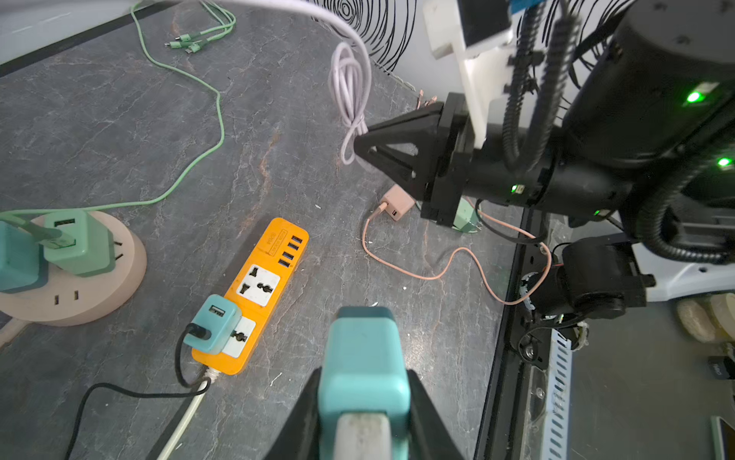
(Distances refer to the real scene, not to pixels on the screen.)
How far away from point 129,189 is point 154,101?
133 mm

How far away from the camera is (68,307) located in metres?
0.223

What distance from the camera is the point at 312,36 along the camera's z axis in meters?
0.505

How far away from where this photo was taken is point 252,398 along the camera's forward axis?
261 mm

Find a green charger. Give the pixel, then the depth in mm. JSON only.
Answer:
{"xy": [77, 242], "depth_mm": 205}

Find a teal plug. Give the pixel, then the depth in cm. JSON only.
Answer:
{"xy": [364, 359], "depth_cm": 7.8}

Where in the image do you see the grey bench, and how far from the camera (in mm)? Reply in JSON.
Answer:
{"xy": [119, 119], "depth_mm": 327}

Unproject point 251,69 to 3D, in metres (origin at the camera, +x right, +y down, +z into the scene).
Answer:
(-0.188, -0.254, 0.425)

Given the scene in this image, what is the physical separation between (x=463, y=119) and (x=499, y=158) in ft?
0.129

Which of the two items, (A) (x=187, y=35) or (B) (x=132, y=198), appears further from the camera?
(A) (x=187, y=35)

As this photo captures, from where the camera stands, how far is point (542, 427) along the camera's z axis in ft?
1.122

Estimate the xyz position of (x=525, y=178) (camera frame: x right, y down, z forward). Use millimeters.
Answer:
(115, -37, 184)

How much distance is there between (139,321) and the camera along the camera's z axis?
0.257 meters

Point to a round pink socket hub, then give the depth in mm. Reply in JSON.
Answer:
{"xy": [79, 307], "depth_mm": 225}

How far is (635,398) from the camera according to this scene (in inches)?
16.19

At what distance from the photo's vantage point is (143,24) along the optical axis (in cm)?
39.3

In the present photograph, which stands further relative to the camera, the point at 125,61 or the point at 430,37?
the point at 125,61

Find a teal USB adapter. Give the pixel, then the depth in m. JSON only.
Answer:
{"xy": [213, 324], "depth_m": 0.210}

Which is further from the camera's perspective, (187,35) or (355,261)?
(187,35)

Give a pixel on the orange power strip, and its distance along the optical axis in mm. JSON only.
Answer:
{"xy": [278, 242], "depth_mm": 300}

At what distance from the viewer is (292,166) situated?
1.246ft

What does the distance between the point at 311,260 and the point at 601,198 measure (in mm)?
287

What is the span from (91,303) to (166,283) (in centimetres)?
5.7
